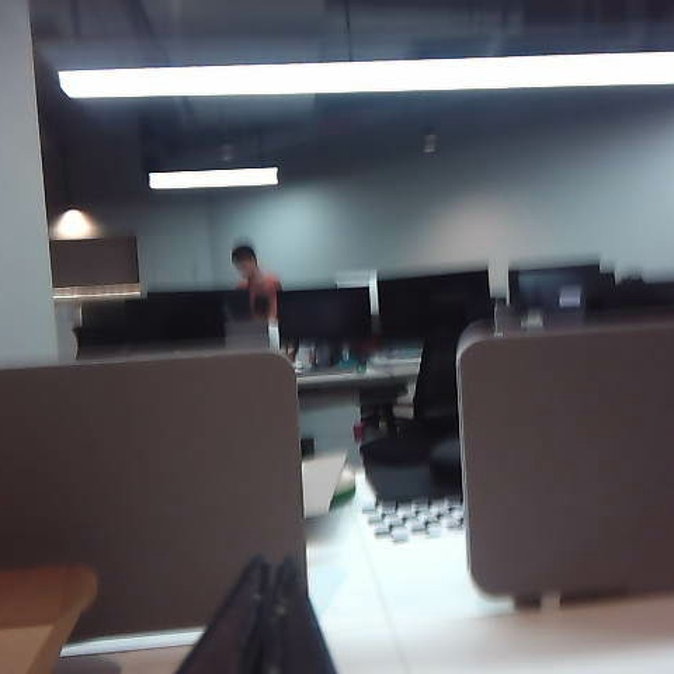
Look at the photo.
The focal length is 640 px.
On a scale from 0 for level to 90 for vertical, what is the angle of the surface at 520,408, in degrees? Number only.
86
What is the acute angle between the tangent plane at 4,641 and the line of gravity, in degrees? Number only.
83
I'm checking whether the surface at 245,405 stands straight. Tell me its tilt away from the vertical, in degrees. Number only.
2
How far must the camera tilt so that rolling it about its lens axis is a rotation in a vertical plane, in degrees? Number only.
4
